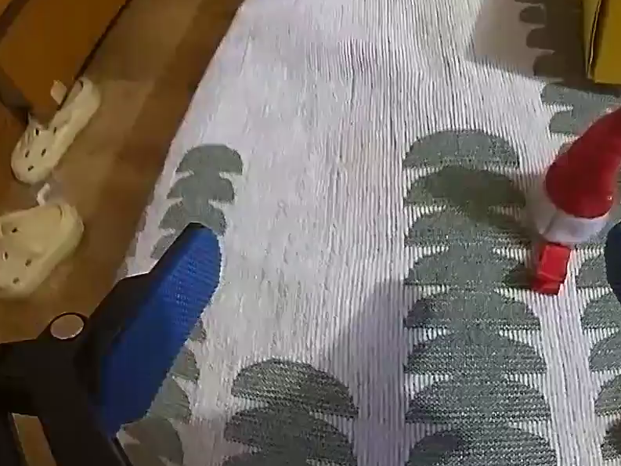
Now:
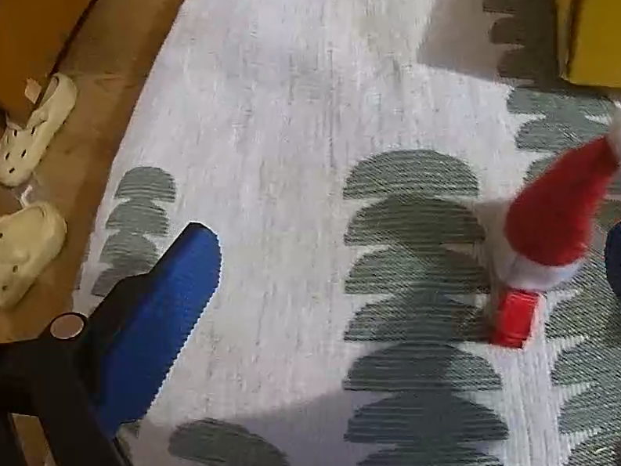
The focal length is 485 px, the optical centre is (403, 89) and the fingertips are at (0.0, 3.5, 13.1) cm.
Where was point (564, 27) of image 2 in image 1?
[590, 34]
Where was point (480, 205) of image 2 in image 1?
[520, 175]
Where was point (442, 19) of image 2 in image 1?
[485, 25]
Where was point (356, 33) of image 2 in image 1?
[410, 34]
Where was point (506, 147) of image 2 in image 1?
[541, 131]
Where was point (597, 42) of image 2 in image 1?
[618, 46]
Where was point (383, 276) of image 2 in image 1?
[438, 231]
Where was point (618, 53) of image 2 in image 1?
out of view
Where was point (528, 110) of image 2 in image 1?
[559, 102]
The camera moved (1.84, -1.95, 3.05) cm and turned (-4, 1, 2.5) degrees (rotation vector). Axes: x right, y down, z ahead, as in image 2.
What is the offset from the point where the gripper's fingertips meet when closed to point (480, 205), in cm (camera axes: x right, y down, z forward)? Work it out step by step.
In image 1: (520, 175)
Lens distortion: small
Without the rotation = (520, 175) rotated by (4, -1, -2.5) degrees = (513, 135)
Parallax in y = 135 - 205 = -70 px
Pixels from centre = 135 - 89 = 46 px
Depth = (focal length * move down - pixels from centre * move ahead) / parallax = (485 * (-1.95) - 46 * 3.05) / (-70) = (-945.75 - 140.3) / (-70) = -1086.05 / (-70) = 15.5 cm
Right of the camera = (x - centre x) * depth / focal length = (480 - 403) * 15.5 / 485 = 2.5 cm
Down from the camera = (y - centre y) * depth / focal length = (205 - 89) * 15.5 / 485 = 3.7 cm
Offset = (right, down, depth) - fingertips = (2.5, 3.7, 15.5) - (0.0, 3.5, 13.1) = (2.5, 0.2, 2.4) cm
If I closed now, would that point be between the fingertips? no
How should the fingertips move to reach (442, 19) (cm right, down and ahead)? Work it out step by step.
In image 1: (485, 25)
Lens distortion: small
Without the rotation = (485, 25) rotated by (4, -1, -2.5) degrees = (474, -13)
Parallax in x = 474 - 442 = 32 px
Pixels from centre = 474 - 403 = 71 px
Depth = (focal length * move right - pixels from centre * move ahead) / parallax = (485 * 1.84 - 71 * 3.05) / 32 = (892.4 - 216.55) / 32 = 675.85 / 32 = 21.1 cm
Right of the camera = (x - centre x) * depth / focal length = (442 - 403) * 21.1 / 485 = 1.7 cm
Down from the camera = (y - centre y) * depth / focal length = (19 - 89) * 21.1 / 485 = -3.0 cm
Offset = (right, down, depth) - fingertips = (1.7, -3.0, 21.1) - (0.0, 3.5, 13.1) = (1.7, -6.5, 8.0) cm
If I closed now, would that point be between the fingertips? no
